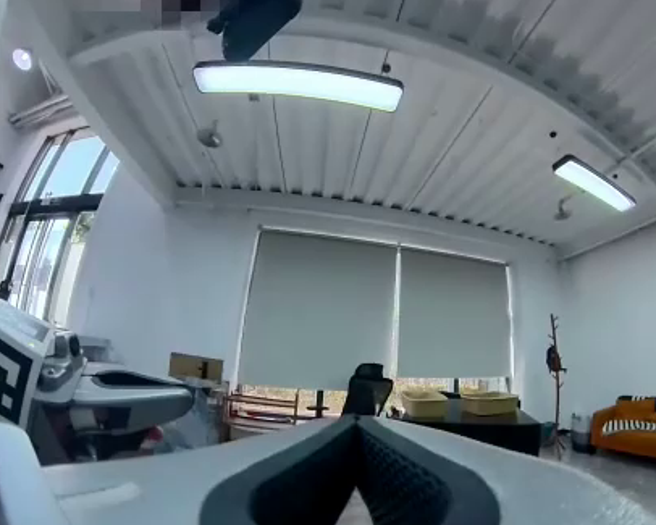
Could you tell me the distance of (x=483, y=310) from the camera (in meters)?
2.66

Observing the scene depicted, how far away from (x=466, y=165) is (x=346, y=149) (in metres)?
1.06

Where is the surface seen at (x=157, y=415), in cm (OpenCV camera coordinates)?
(-14.5, 12.0, 15.8)

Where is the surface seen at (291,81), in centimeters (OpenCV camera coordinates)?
(-21.0, -96.0, 117.3)

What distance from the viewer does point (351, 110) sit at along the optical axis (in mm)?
1662

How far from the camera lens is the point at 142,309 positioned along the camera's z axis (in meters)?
2.38

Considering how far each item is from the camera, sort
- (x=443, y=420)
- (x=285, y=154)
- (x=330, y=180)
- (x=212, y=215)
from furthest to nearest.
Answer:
(x=212, y=215) → (x=330, y=180) → (x=285, y=154) → (x=443, y=420)

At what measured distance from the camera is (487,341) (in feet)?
8.31

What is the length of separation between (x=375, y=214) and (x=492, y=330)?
6.808 ft

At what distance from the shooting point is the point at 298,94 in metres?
1.25

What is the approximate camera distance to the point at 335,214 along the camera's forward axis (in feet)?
8.85

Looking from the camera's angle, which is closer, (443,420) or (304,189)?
(443,420)

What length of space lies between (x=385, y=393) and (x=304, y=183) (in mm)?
2223

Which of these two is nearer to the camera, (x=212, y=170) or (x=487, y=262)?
(x=212, y=170)

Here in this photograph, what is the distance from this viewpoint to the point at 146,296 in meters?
2.43

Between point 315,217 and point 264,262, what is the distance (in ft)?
2.56

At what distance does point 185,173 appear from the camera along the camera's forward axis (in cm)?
253.4

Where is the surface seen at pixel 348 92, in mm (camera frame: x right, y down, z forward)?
(87, -914, 1200)

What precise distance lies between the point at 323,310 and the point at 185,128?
7.190 feet

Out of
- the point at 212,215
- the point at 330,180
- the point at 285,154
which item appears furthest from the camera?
the point at 212,215

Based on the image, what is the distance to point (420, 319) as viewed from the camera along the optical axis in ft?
8.55

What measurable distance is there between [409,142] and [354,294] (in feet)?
5.28
